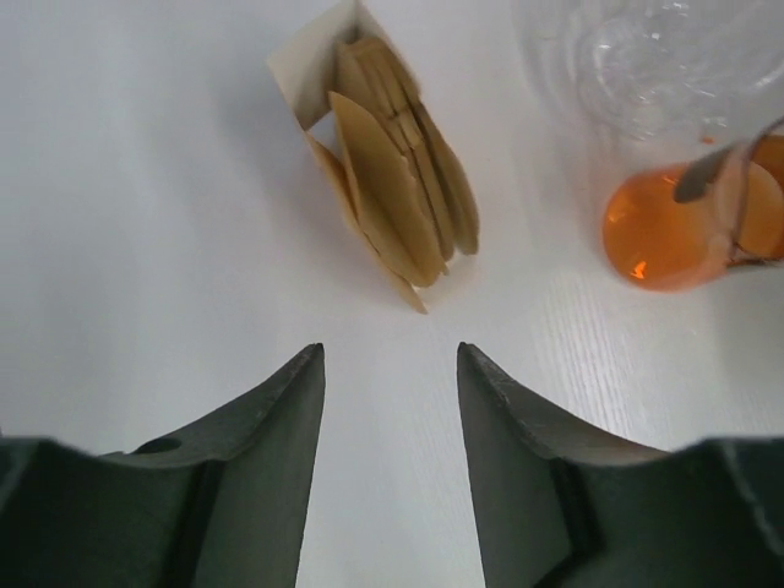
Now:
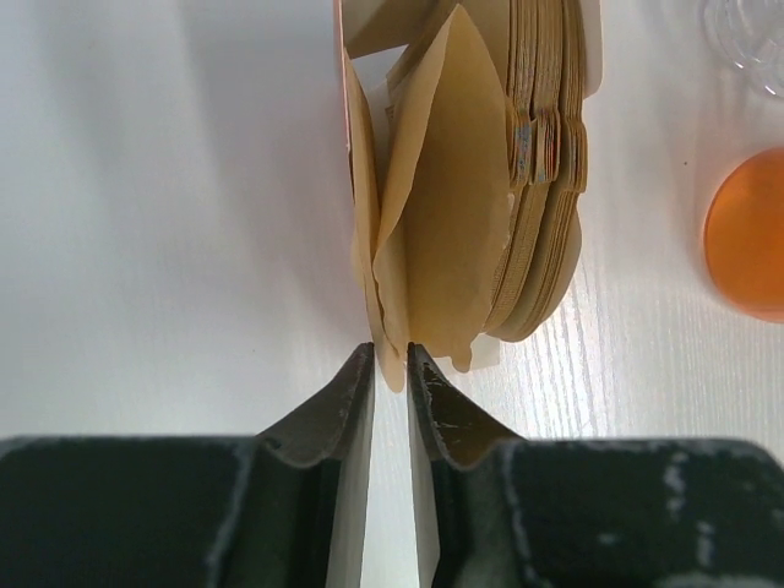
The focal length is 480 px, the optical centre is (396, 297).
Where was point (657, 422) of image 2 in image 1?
[588, 372]
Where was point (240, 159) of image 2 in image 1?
[285, 216]
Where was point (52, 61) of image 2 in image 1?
[172, 170]
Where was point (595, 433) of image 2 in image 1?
[542, 382]
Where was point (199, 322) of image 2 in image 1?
[264, 322]
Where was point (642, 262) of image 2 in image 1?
[560, 259]
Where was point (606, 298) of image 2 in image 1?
[538, 285]
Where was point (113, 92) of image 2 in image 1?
[207, 184]
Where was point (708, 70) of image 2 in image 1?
[589, 127]
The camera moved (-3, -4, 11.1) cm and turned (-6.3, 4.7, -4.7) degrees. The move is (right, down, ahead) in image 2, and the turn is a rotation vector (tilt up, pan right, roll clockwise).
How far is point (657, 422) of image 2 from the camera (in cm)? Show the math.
In image 1: (588, 372)
Lens distortion: small
Without the rotation = (588, 372) rotated by (6.3, -4.7, 4.7) degrees = (537, 331)
Shift in x = 537 - 657 = -120 px
Pixels from centre = 537 - 396 = 141 px
Depth = (focal length · move right - pixels from centre · move ahead) / shift = (480 · (-3) - 141 · 11.1) / (-120) = (-1440 - 1565.1) / (-120) = -3005.1 / (-120) = 25.0 cm
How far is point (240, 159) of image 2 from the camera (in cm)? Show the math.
In image 1: (285, 216)
Lens distortion: small
Without the rotation = (285, 216) rotated by (6.3, -4.7, 4.7) degrees = (249, 147)
Shift in y = 147 - 159 = -12 px
Pixels from centre = 147 - 297 = -150 px
Depth = (focal length · move down - pixels from centre · move ahead) / shift = (480 · (-4) - (-150) · 11.1) / (-12) = (-1920 - (-1665)) / (-12) = -255 / (-12) = 21.2 cm
